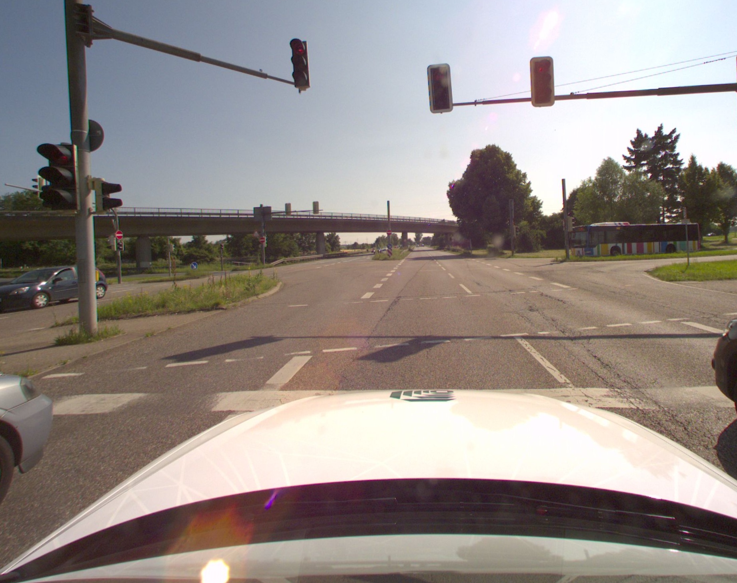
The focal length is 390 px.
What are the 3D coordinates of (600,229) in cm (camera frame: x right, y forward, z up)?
(1950, 3006, 501)

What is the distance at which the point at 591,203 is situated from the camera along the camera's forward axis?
137 feet

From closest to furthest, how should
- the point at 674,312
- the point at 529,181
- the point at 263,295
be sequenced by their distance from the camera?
the point at 674,312
the point at 263,295
the point at 529,181

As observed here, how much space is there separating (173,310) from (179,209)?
4633 centimetres

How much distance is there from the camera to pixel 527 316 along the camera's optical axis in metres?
7.88

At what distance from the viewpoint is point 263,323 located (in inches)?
330

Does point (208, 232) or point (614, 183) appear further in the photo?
point (208, 232)

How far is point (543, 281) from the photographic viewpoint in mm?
14609

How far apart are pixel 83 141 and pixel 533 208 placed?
1947 inches

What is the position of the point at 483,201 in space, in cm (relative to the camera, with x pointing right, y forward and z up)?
(1518, 4843, 1155)

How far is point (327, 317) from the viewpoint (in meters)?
8.74

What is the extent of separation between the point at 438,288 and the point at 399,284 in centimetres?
248

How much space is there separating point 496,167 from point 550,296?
42.6 m

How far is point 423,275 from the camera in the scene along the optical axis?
64.3ft

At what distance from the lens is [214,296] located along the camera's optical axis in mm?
11367

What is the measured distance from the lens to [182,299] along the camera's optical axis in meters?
11.2

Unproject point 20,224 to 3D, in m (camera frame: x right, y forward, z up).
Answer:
(-35.13, 43.96, 7.08)

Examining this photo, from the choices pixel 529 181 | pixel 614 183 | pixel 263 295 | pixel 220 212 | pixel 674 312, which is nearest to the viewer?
pixel 674 312

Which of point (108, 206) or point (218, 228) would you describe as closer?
point (108, 206)

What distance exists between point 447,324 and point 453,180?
47.4m

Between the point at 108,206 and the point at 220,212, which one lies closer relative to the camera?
the point at 108,206

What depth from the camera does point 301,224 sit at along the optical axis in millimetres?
68325

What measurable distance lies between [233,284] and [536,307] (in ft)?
33.0
